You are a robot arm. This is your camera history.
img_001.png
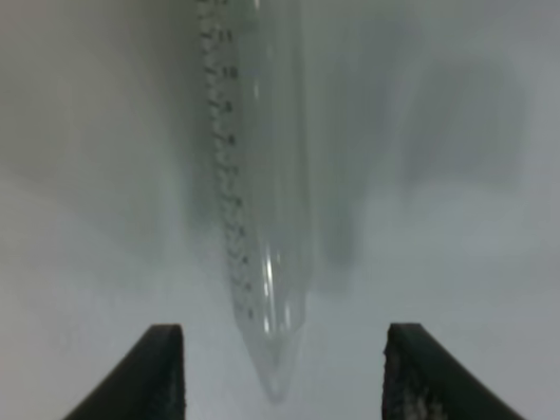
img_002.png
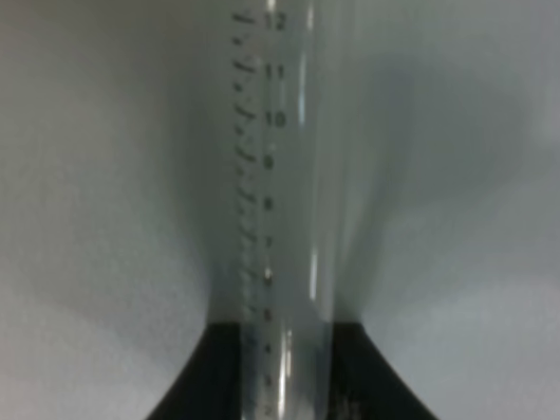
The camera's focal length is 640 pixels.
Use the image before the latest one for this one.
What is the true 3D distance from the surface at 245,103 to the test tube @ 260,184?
The distance of the surface at 245,103 from the test tube @ 260,184 is about 1.9 cm.

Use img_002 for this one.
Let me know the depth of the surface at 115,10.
The camera's distance to the surface at 115,10 comes out to 10.2 cm.

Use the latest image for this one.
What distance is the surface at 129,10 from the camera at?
The z-distance from the camera to the surface at 129,10 is 10.2 cm.

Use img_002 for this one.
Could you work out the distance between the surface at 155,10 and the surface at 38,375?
The 3D distance between the surface at 155,10 and the surface at 38,375 comes to 7.5 cm.

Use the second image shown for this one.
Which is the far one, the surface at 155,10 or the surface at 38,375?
Measured from the camera, the farther of the surface at 155,10 and the surface at 38,375 is the surface at 38,375.

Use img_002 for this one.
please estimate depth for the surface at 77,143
The photo places the surface at 77,143 at a depth of 11.0 cm.

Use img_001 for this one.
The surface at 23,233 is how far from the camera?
The surface at 23,233 has a depth from the camera of 14.6 cm.

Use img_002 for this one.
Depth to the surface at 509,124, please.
The depth of the surface at 509,124 is 11.3 cm.

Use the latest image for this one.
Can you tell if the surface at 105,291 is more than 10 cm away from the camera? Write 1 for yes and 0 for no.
1

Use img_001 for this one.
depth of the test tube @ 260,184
Along the camera's viewing axis, the test tube @ 260,184 is 14.5 cm out.

